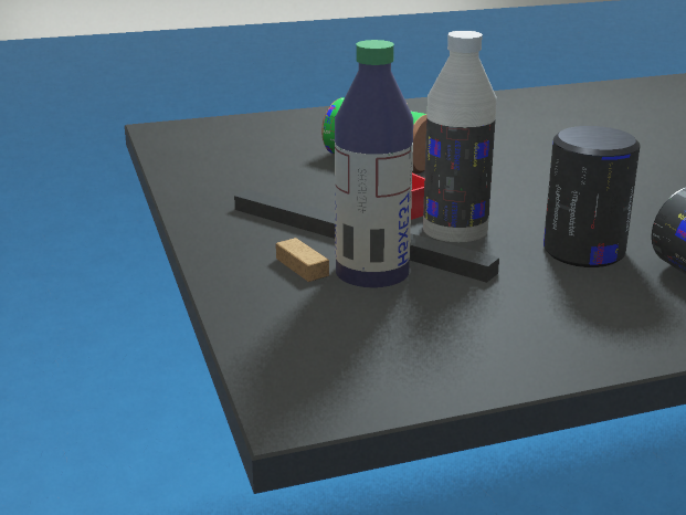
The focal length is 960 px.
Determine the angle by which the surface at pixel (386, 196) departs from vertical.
0°
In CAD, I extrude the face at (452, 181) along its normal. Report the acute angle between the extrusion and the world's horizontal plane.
0°
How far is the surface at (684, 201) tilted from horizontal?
33°
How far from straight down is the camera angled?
65°
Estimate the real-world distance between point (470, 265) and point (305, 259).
14.2cm
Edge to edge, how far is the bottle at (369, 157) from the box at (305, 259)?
0.7cm
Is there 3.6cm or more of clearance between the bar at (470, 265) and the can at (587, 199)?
yes
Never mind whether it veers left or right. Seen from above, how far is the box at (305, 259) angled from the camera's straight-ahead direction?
33°
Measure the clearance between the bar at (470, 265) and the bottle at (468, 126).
3.3cm
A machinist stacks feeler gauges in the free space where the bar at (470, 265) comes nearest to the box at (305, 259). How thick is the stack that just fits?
4.7cm
